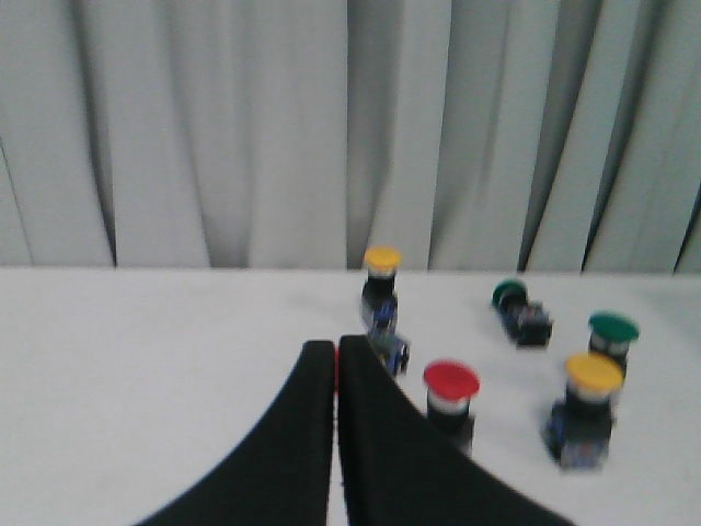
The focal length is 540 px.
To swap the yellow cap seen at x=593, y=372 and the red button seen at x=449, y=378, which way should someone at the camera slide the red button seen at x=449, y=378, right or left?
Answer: Right.
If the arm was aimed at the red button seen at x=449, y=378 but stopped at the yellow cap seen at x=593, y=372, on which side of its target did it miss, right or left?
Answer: Right.
